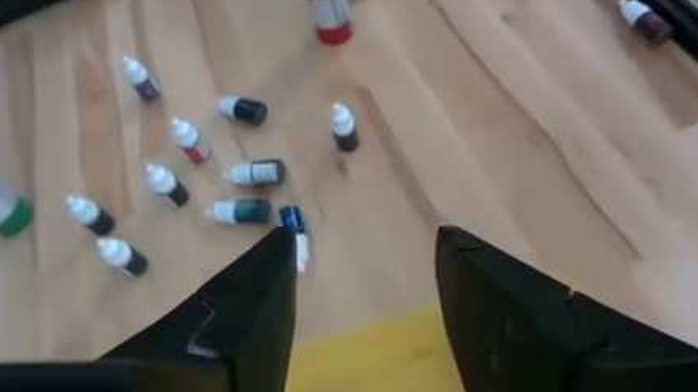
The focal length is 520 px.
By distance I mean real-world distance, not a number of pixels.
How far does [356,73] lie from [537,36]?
0.155 meters

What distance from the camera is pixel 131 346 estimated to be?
61 millimetres

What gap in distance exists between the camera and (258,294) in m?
0.075

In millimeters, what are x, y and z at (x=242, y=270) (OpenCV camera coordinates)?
(-17, 12, 84)

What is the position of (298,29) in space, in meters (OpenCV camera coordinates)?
(-0.049, -0.160, 0.492)

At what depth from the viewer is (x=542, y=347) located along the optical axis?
0.235ft

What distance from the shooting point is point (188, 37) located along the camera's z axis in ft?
1.695

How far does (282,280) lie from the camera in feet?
0.273

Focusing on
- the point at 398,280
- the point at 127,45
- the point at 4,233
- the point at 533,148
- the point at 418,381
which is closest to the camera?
the point at 418,381

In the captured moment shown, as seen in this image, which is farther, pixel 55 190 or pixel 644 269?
pixel 55 190

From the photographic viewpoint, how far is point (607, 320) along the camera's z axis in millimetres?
71

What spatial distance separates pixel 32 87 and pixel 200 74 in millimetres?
191

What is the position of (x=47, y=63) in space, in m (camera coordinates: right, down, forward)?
(-0.323, -0.142, 0.538)

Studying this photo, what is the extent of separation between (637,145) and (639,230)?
6.6 centimetres

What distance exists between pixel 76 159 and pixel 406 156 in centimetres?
29.7

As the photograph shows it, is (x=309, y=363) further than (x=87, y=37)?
No

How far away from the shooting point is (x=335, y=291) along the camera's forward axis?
363mm

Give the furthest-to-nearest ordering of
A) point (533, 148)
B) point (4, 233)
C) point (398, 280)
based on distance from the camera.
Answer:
point (4, 233)
point (533, 148)
point (398, 280)

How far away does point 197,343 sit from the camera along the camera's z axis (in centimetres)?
6.2

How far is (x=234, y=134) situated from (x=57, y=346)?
21.0 cm

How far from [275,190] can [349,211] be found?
0.063 m

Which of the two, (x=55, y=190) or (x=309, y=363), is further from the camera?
(x=55, y=190)

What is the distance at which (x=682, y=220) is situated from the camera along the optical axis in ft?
1.127
